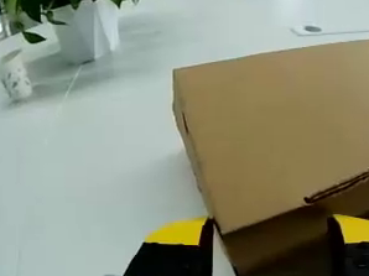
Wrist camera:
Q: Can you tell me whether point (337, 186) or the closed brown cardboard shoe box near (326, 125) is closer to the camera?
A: Checking point (337, 186) against the closed brown cardboard shoe box near (326, 125), the one with less depth is point (337, 186).
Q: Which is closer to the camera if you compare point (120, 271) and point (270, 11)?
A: Comparing point (120, 271) and point (270, 11), the smaller distance from the camera belongs to point (120, 271).
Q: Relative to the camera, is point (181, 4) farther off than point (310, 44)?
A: yes
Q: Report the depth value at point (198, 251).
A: The picture puts point (198, 251) at a depth of 3.6in.
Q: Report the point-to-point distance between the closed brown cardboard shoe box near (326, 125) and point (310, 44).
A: Between the closed brown cardboard shoe box near (326, 125) and point (310, 44), the distance is 14.7in.
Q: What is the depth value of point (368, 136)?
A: Along the camera's viewing axis, point (368, 136) is 4.6in out.
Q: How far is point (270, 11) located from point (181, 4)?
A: The real-world distance between point (270, 11) and point (181, 4) is approximately 12.0in.
